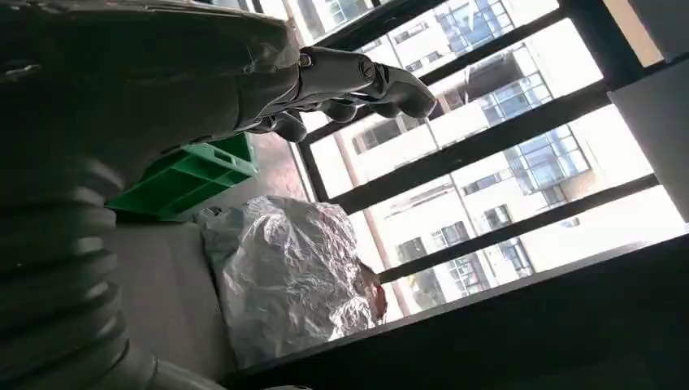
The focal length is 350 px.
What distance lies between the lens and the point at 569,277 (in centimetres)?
21.5

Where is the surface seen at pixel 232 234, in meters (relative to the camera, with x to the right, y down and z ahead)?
(-0.134, 0.044, 0.397)

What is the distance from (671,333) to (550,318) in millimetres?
61

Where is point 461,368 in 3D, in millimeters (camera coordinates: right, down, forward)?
(74, 115, 230)

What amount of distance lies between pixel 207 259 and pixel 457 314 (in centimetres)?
26.4

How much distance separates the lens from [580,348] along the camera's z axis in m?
0.209

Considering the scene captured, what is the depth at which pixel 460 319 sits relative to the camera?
235 mm

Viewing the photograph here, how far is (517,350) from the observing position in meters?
0.221

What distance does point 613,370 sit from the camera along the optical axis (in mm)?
202

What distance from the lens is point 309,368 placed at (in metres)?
0.265

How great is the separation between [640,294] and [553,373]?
2.73 inches

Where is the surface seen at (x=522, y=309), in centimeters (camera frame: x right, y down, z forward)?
(11.1, 7.3, 22.2)

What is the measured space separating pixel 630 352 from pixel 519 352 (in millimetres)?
60

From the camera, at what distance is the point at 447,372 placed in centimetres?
23.3

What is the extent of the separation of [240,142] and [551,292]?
309 mm

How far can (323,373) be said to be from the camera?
10.29 inches

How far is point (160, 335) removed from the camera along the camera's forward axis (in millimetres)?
281
